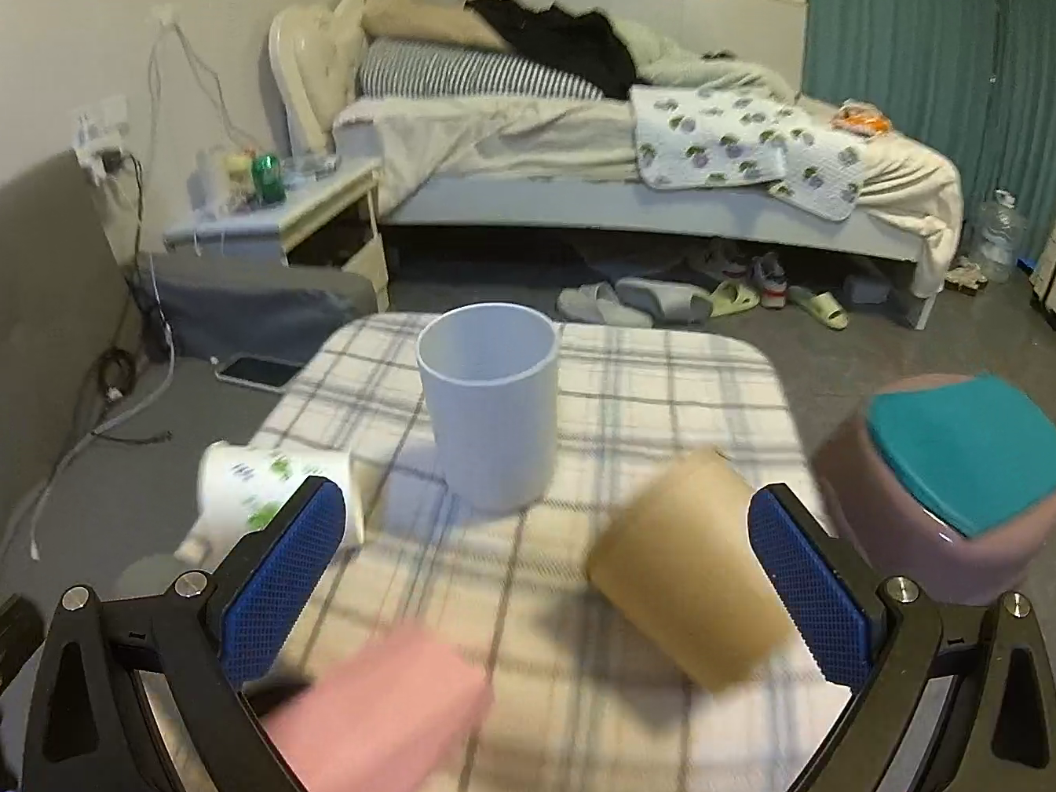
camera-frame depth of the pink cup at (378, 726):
0.121m.
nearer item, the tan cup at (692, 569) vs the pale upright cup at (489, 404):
The tan cup.
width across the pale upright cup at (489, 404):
0.064m.
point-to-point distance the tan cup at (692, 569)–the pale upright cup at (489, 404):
0.112m.
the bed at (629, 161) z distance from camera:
1.216m.
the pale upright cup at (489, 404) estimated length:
0.122m.
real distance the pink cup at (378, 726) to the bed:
1.285m.
